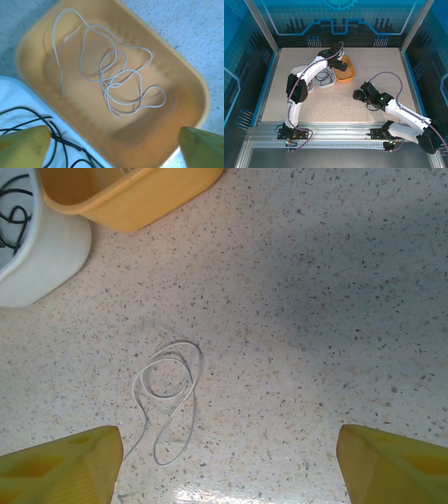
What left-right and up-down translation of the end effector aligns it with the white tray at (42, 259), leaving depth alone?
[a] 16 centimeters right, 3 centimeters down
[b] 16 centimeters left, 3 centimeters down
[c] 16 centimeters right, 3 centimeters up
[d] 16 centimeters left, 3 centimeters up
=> [d]
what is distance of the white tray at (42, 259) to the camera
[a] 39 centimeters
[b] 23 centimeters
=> [b]
